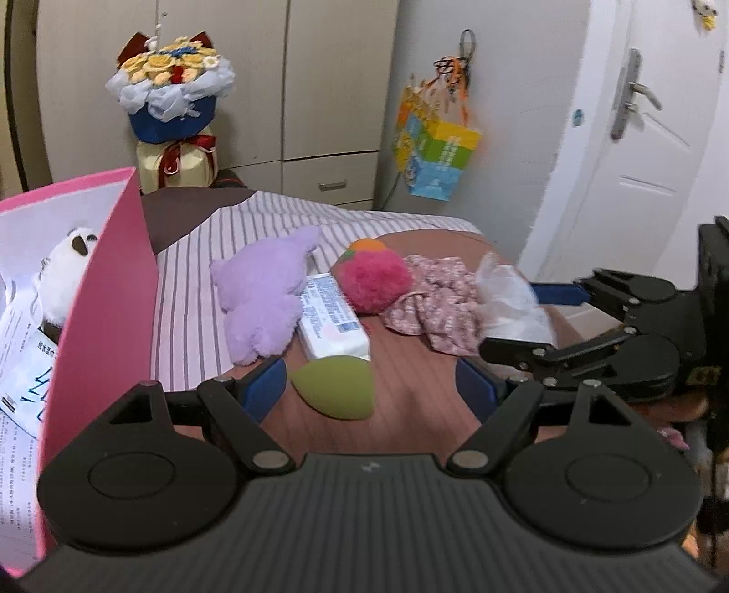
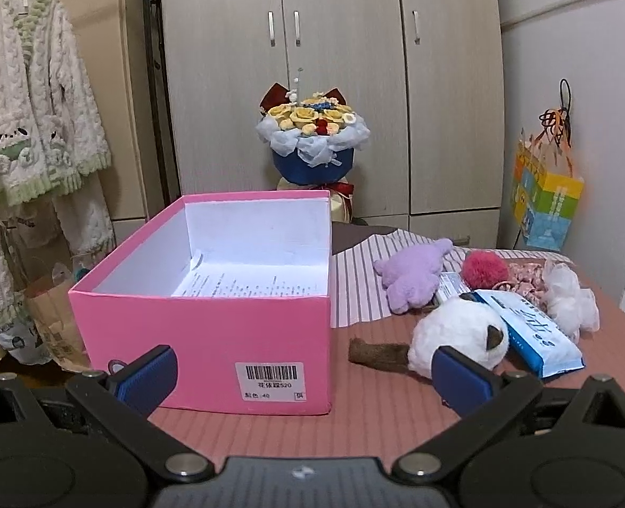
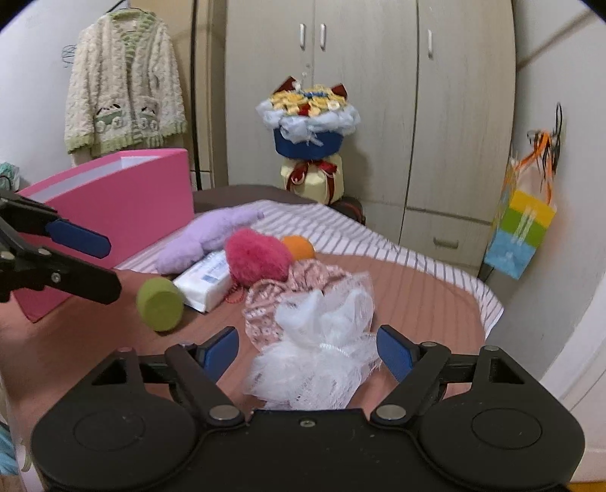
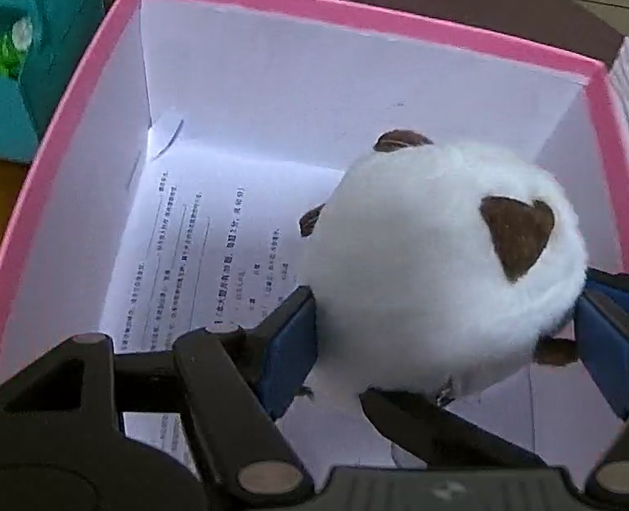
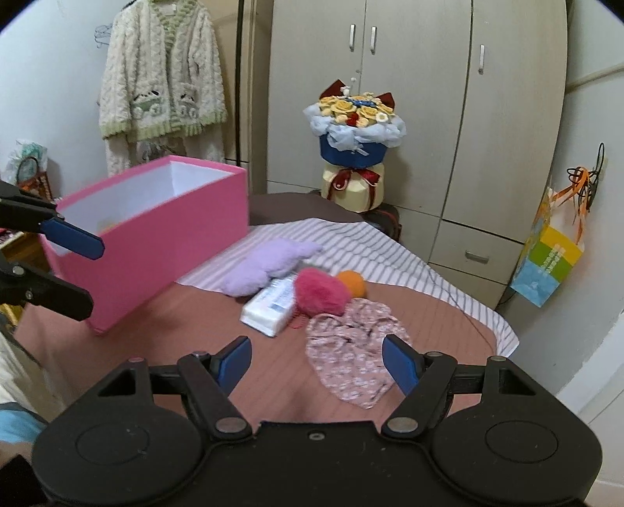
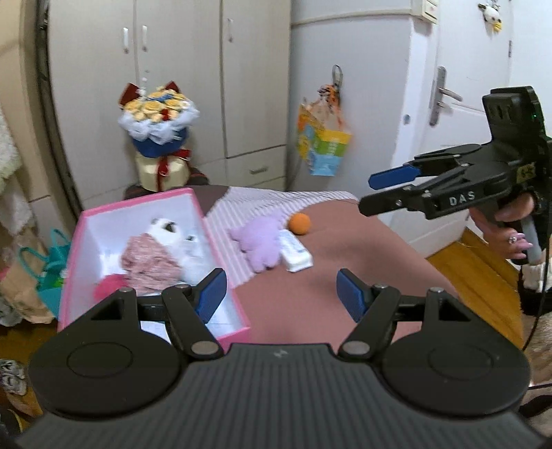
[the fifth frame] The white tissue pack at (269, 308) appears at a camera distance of 289 millimeters.
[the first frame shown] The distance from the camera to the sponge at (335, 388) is 189 millimeters.
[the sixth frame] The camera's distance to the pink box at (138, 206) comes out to 384 millimeters.
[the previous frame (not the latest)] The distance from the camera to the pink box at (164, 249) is 309 millimeters.
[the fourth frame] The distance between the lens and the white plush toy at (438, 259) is 127 millimeters.
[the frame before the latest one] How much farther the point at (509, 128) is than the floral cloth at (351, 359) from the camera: 436 millimeters.
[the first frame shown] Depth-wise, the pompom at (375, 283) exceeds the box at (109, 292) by 101 millimeters.
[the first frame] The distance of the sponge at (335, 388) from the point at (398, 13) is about 1142 millimeters.
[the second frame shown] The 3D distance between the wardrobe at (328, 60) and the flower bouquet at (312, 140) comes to 353 millimeters.
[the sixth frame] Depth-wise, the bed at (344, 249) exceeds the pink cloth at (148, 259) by 154 millimeters.
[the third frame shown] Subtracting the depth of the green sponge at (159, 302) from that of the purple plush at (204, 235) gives 69 millimeters.
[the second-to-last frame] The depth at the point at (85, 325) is 256 millimeters.
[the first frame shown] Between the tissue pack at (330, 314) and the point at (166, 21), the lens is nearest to the tissue pack at (330, 314).
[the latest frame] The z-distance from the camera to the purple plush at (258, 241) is 419 millimeters.
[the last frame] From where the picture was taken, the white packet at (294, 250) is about 429 millimeters away.
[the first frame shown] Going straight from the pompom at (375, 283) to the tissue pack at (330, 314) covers 40 millimeters.
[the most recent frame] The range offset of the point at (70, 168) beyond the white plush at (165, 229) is 364 millimeters.
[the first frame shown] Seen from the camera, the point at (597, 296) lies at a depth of 212 millimeters.
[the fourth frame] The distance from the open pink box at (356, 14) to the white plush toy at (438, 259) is 136 millimeters.
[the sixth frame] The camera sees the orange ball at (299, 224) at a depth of 484 millimeters.
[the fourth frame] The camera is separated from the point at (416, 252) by 130 millimeters.
